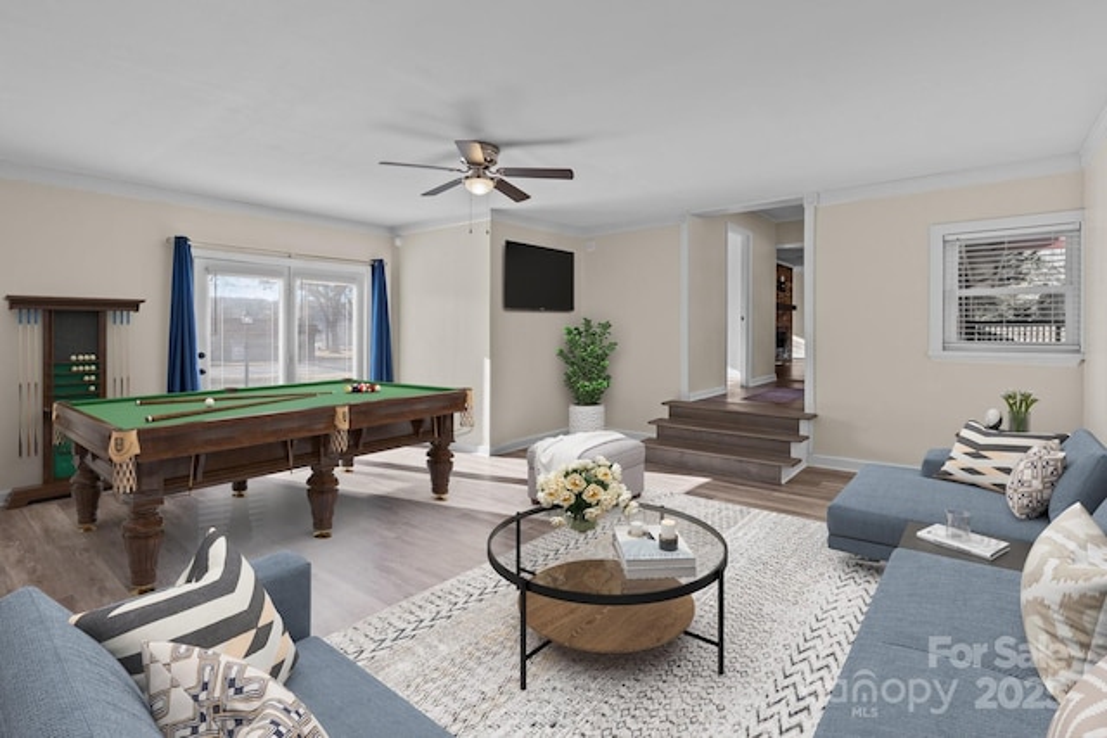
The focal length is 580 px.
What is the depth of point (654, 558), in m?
2.311
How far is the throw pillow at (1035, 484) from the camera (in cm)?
281.6
